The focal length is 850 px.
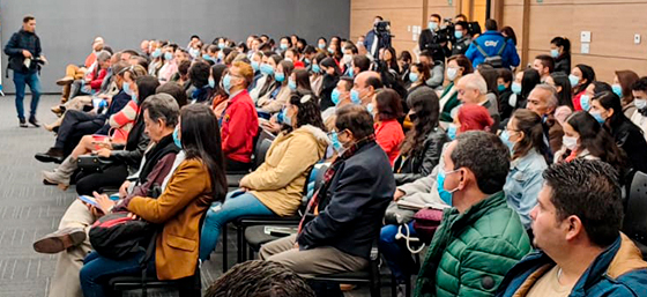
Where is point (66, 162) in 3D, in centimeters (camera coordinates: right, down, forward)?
(-235, 13, 763)

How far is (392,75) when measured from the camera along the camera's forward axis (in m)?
8.96

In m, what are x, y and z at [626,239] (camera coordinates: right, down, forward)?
(0.79, 0.24, 2.27)

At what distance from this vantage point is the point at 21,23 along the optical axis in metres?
16.5

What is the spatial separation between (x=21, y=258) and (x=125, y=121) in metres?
1.62

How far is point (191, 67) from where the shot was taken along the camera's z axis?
8.34 metres

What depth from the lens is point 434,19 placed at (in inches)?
474

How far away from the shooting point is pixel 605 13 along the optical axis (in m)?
9.41

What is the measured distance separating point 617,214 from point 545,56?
25.4 feet

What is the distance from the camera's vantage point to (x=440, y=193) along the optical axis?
3.82 metres

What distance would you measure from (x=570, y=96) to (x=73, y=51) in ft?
40.1

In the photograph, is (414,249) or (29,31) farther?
(29,31)

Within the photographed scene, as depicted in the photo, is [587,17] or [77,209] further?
[587,17]

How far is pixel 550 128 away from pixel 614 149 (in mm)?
1229

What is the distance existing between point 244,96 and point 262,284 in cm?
476

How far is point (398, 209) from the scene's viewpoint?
4363mm

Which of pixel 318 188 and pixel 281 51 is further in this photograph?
pixel 281 51

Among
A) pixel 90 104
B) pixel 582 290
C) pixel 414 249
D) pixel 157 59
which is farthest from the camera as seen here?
pixel 157 59

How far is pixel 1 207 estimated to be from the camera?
697 centimetres

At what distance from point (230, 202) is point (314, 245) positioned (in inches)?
48.5

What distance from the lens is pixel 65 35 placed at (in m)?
17.0

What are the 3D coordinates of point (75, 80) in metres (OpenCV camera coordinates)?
(-3.56, -0.98, 11.97)

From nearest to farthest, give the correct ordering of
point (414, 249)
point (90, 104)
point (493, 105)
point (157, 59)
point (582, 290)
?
point (582, 290), point (414, 249), point (493, 105), point (90, 104), point (157, 59)
